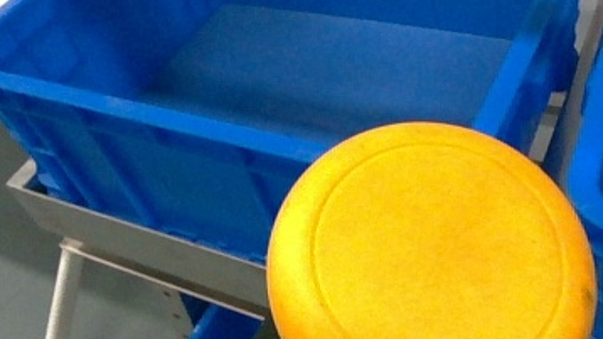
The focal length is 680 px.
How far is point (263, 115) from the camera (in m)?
0.646
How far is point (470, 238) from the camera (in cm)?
7.4
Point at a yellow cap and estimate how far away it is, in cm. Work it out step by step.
Location: (432, 270)
Endpoints: (268, 282), (593, 282)
Size in pixels = 593 - 268 = 325 px
Physical size ≈ 3.6 cm
Depth = focal length × physical size / size in pixels = 680 × 3.6 / 325 = 7.5 cm
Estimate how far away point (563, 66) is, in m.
0.499
